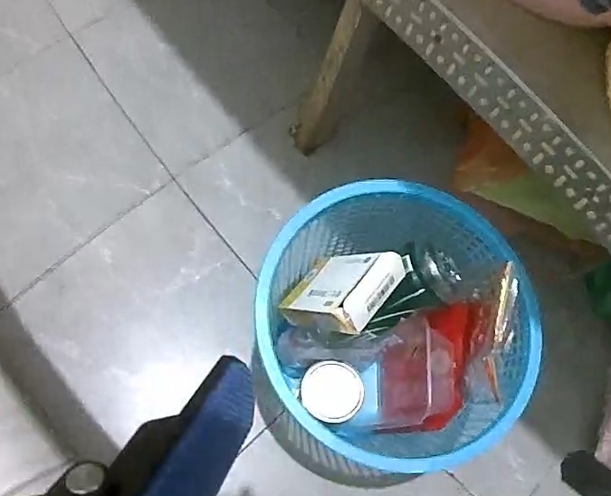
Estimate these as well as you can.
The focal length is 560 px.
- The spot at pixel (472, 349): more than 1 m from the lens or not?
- no
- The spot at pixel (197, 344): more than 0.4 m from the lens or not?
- yes
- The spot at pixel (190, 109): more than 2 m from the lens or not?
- no
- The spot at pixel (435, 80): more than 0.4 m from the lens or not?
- yes
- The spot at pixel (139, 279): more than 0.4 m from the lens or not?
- yes
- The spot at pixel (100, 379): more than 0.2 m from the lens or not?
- yes
